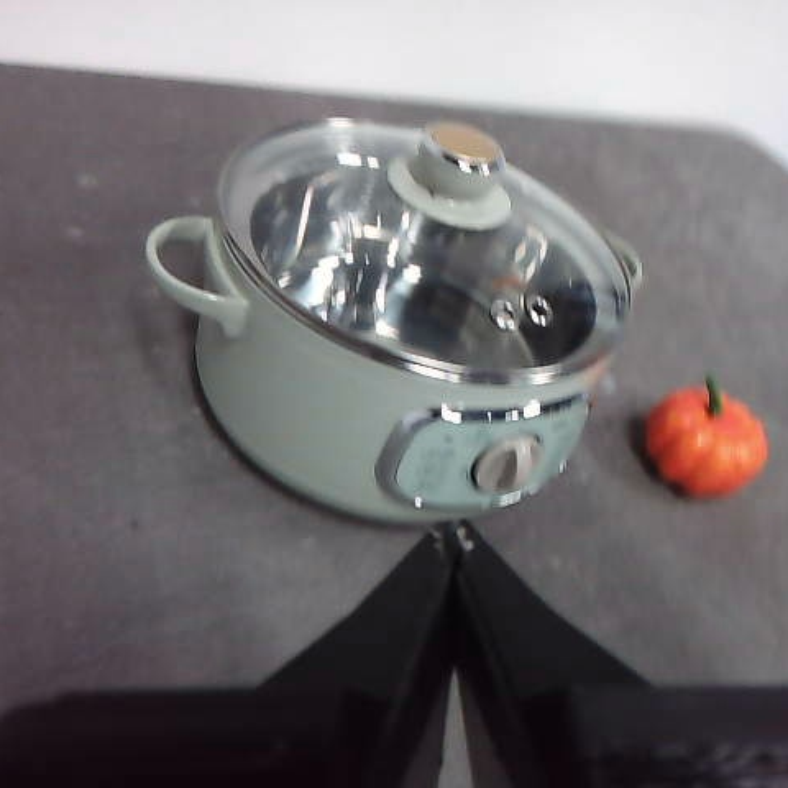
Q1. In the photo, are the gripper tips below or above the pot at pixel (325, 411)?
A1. below

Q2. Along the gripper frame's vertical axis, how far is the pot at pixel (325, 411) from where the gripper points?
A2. down: 6.5 cm

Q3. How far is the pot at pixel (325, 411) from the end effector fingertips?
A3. 24.6 cm

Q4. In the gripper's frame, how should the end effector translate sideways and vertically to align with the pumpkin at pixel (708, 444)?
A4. right: 17.4 cm, then down: 13.7 cm

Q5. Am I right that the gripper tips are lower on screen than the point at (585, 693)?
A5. no

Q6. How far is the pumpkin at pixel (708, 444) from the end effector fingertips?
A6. 41.3 cm

